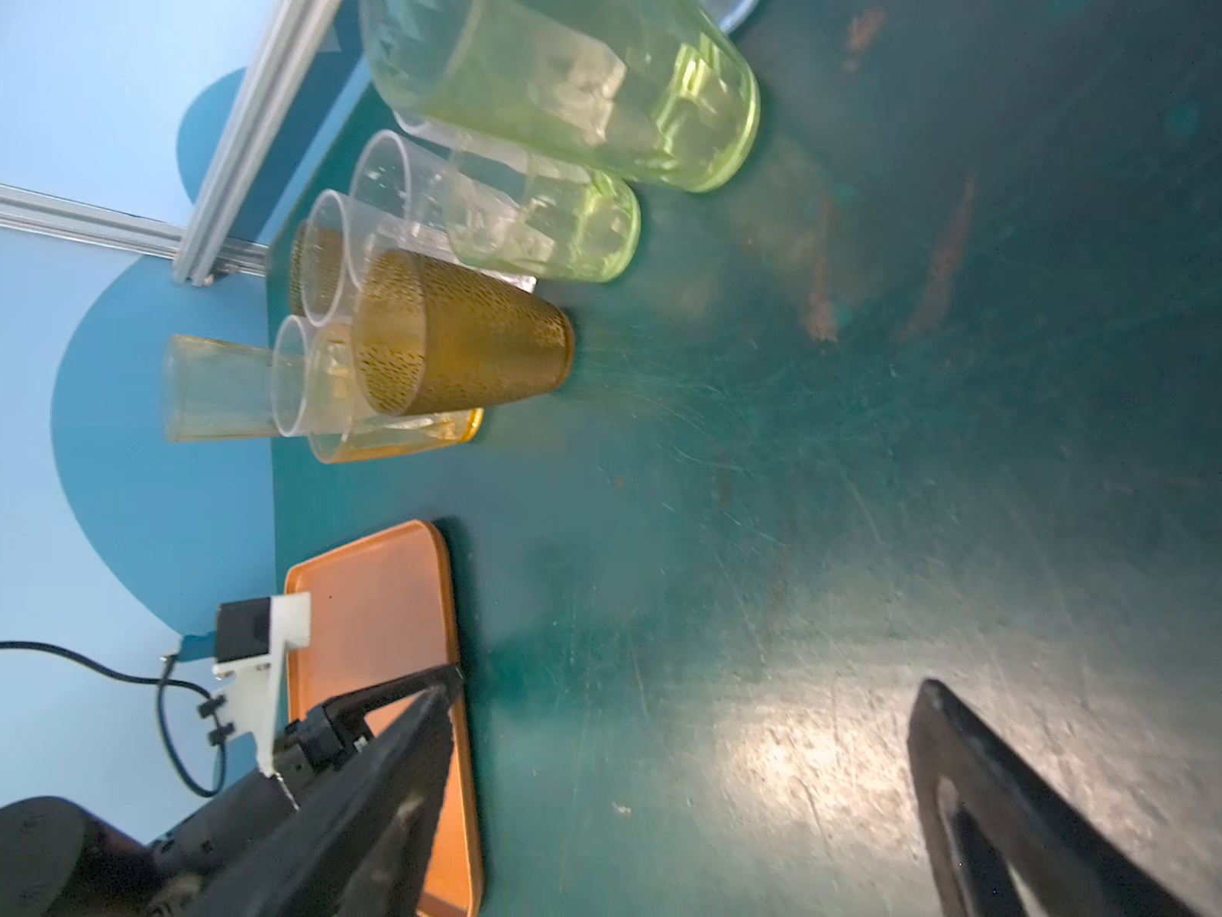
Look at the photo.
How long is the tall amber tumbler at (457, 338) in reality? [centimetres] Number only.
11.7

depth from camera for the tall amber tumbler at (457, 338)
[centimetres] Number only.
24.1

Between the tall amber tumbler at (457, 338) and the orange tray at (385, 632), what's the distance? [centimetres] Number only.
32.9

